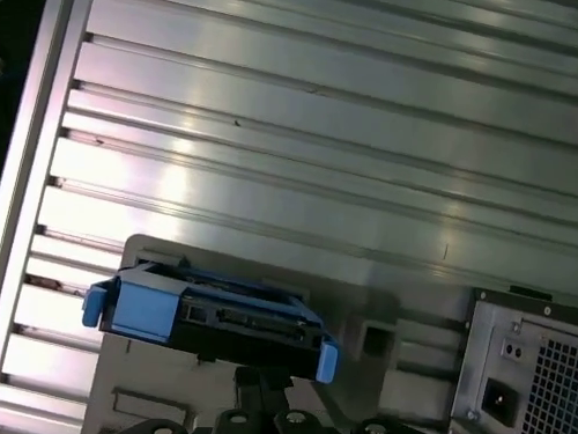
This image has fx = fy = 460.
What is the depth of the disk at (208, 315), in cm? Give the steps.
Physical size ≈ 11.0 cm
Opposite edges: (90, 288), (338, 346)
Apparent size = √((338 - 90)² + (346 - 288)²) = 255 px
Distance = focal length × physical size / apparent size = 460 × 11.0 / 255 = 19.8 cm
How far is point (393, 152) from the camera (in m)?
0.37
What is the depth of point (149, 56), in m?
0.37
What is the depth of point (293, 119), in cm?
36.8
